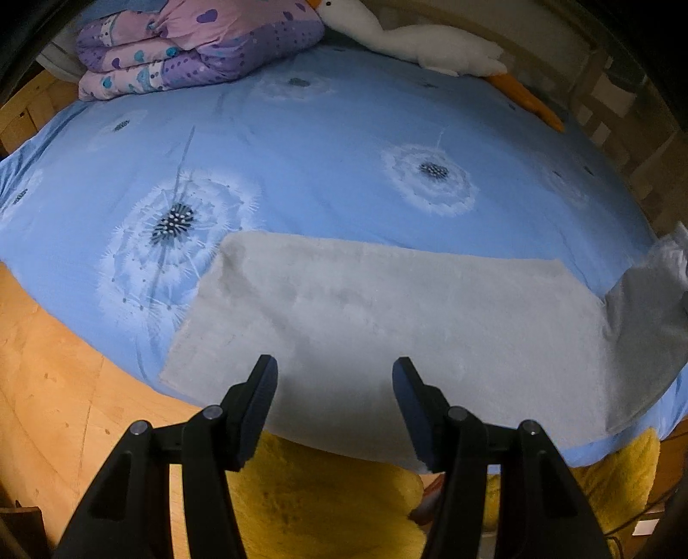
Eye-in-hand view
Q: Which is the far one, the spot at pixel x=447, y=397 or the spot at pixel x=350, y=198?
A: The spot at pixel x=350, y=198
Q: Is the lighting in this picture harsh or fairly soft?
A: Fairly soft indoor light
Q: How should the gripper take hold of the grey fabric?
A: Pinch it gently by an edge or corner
Q: hey which is further back, the spot at pixel x=117, y=225 or the spot at pixel x=548, y=233
A: The spot at pixel x=548, y=233
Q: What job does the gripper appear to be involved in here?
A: It seems to be folding or spreading out a piece of grey cloth on a bed.
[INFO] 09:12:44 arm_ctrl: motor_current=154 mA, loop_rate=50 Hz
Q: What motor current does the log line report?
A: The log line reports a motor current of 154 mA.
Q: How far into the scene is the blue dandelion-print bedsheet located at x=323, y=164, counting from the camera?
A: 27.0 centimetres
Q: What is the distance between the camera and the spot at pixel x=348, y=118?
A: 32.5 centimetres
